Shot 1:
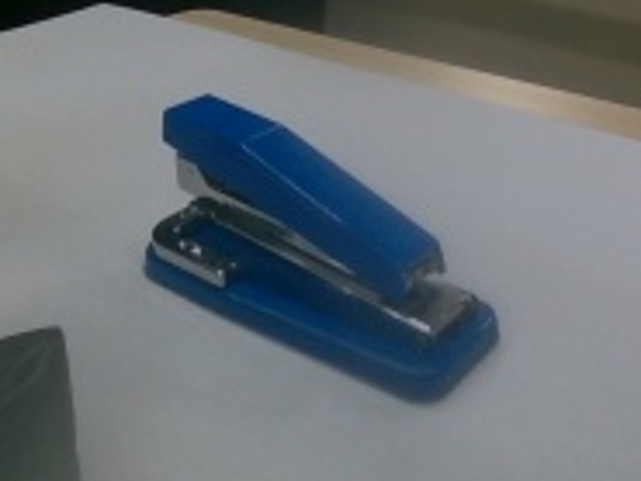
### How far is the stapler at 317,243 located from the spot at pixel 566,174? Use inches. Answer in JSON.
{"value_in": 6.5}

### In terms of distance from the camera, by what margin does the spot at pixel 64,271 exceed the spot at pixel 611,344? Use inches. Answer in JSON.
{"value_in": 1.9}

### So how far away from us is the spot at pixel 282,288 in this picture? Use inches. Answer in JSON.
{"value_in": 10.3}

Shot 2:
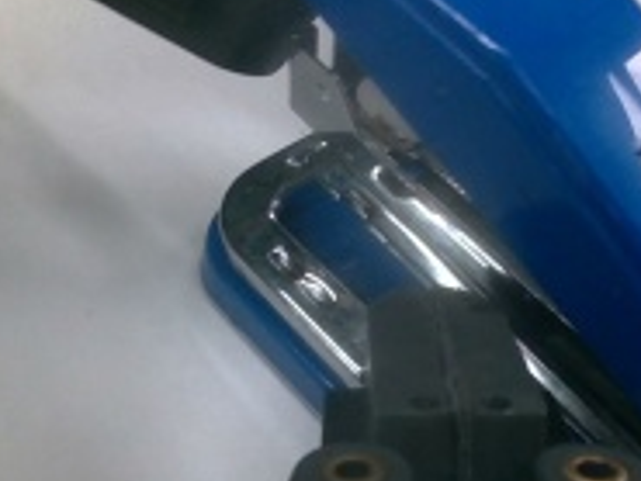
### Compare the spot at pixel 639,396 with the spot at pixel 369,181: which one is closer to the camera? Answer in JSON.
{"value": "spot at pixel 639,396"}

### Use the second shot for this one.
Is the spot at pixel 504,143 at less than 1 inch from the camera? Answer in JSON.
{"value": false}

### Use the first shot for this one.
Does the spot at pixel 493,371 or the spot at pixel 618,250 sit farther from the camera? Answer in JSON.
{"value": "spot at pixel 618,250"}

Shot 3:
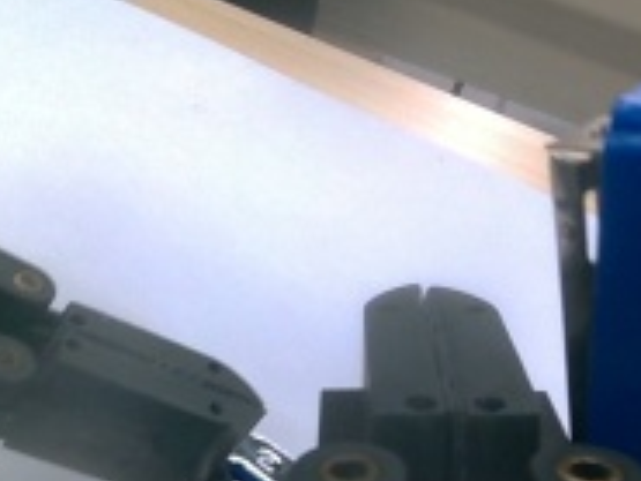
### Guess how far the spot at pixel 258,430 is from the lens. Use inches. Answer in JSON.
{"value_in": 7.6}

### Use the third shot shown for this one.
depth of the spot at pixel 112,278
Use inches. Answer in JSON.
{"value_in": 9.4}

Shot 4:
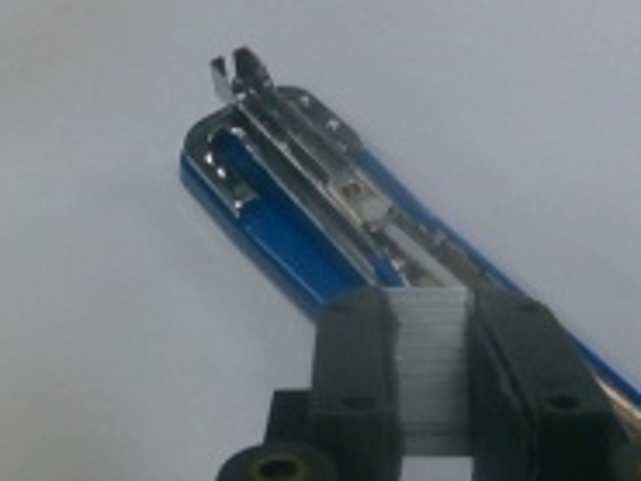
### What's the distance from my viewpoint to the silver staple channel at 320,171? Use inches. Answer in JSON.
{"value_in": 9.4}

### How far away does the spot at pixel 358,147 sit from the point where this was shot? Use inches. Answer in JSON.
{"value_in": 10.6}

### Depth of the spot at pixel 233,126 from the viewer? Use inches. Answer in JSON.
{"value_in": 10.4}

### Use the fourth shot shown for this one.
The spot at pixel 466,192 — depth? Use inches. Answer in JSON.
{"value_in": 10.6}

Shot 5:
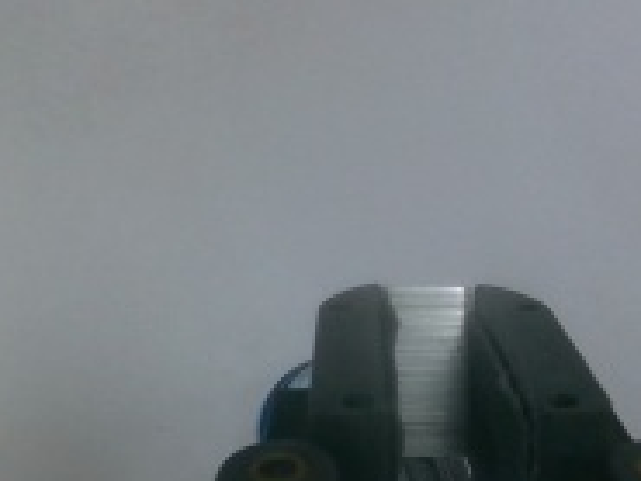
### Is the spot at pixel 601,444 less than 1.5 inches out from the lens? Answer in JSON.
{"value": false}

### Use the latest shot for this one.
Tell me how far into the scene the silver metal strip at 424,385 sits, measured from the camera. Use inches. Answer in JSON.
{"value_in": 4.0}

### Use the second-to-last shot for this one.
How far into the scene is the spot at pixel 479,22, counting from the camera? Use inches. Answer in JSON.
{"value_in": 13.1}

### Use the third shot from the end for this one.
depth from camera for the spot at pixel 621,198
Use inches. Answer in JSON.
{"value_in": 2.7}

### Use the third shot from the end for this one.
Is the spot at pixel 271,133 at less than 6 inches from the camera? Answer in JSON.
{"value": false}

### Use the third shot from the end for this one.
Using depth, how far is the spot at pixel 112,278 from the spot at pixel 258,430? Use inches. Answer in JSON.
{"value_in": 3.0}

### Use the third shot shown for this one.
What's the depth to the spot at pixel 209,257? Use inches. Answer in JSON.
{"value_in": 9.9}

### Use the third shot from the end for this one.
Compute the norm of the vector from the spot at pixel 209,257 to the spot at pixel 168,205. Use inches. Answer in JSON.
{"value_in": 1.3}

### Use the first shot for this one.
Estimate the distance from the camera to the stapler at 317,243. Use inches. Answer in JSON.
{"value_in": 9.7}

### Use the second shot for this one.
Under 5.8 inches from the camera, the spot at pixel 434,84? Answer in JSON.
{"value": true}

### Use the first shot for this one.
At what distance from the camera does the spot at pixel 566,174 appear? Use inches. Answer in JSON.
{"value_in": 14.0}

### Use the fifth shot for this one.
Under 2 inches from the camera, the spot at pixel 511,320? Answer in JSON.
{"value": false}

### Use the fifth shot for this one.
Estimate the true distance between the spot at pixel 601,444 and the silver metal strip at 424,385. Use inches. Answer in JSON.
{"value_in": 1.3}

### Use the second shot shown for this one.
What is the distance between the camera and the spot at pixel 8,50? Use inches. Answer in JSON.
{"value_in": 7.4}

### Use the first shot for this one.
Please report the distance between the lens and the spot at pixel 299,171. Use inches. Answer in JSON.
{"value_in": 9.9}

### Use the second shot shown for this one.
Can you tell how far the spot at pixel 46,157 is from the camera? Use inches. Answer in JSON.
{"value_in": 6.4}

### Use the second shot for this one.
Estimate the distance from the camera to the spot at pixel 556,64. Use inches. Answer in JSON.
{"value_in": 3.2}

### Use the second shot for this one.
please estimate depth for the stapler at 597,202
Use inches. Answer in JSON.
{"value_in": 3.0}

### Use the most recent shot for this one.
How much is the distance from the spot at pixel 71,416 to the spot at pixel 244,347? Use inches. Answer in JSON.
{"value_in": 1.6}

